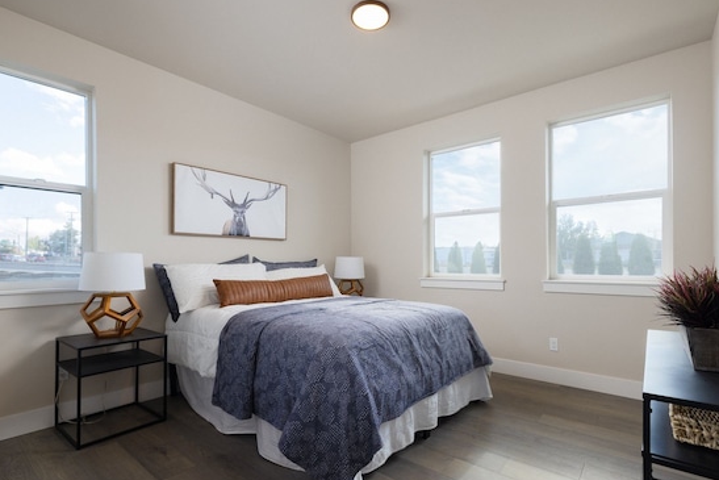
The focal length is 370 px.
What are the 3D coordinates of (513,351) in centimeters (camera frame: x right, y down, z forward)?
(144, 104, 336)

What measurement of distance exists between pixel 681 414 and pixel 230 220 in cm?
334

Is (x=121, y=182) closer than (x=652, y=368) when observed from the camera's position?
No

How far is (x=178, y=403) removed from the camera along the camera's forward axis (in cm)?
280

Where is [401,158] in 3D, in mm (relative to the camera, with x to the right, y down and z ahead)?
(494, -941, 4296)

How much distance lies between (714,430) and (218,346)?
230cm

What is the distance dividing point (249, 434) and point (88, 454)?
0.85 m

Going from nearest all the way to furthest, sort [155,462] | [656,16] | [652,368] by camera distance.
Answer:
[652,368], [155,462], [656,16]

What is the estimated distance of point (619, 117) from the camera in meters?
3.02

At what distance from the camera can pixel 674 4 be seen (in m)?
2.23

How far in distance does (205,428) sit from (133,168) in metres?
1.99

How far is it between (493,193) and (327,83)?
1.90 meters

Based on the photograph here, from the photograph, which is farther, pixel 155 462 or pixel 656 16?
pixel 656 16

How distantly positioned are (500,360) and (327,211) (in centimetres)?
252

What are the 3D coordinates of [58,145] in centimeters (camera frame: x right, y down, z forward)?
(-213, -67, 268)

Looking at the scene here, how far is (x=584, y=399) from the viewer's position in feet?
8.97

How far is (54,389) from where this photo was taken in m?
2.44

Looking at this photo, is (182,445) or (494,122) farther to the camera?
(494,122)

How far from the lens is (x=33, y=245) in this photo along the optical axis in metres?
2.52

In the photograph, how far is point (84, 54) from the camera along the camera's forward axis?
8.86ft

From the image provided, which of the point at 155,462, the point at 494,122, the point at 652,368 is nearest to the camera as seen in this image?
the point at 652,368

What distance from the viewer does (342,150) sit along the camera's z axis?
187 inches

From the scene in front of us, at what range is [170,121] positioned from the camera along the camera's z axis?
3.14m
